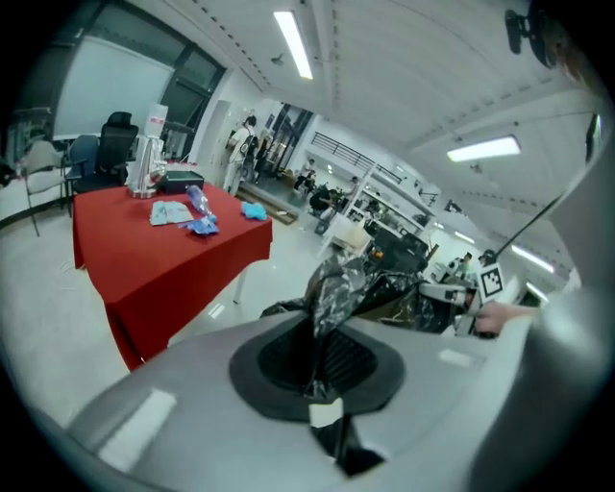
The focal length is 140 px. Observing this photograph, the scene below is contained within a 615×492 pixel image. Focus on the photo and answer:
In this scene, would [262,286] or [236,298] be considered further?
[262,286]

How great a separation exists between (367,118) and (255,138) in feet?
8.03

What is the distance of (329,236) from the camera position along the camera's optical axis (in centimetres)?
232.6

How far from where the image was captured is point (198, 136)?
211.6cm

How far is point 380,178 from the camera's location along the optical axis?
270.7 centimetres

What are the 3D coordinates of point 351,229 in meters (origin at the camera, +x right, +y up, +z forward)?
(0.657, 0.189, 2.197)

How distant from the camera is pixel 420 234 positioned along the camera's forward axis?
3.15m

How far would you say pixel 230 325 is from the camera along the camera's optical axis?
2.969 ft

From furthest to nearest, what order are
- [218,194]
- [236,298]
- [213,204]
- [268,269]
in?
[268,269] > [236,298] > [218,194] > [213,204]

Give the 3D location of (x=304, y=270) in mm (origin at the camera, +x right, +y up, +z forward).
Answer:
(-68, -407, 1981)

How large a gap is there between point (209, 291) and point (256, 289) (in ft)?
2.93

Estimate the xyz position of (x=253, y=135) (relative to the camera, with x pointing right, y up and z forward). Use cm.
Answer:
(-102.9, 196.4, 221.9)

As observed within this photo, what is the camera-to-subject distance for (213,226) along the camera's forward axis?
1.601ft

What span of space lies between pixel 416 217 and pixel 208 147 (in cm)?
470.9

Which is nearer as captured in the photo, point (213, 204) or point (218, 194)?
point (213, 204)

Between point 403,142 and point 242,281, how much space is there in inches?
160.55

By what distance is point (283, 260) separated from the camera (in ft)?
6.43

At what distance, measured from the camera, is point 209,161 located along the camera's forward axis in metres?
2.28

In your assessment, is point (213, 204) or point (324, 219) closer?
point (213, 204)

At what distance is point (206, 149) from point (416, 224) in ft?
15.18

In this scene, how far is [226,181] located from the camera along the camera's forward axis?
2469 mm

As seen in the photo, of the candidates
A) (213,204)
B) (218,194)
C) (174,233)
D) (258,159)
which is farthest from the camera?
(258,159)

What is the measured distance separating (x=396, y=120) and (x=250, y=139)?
2762 mm
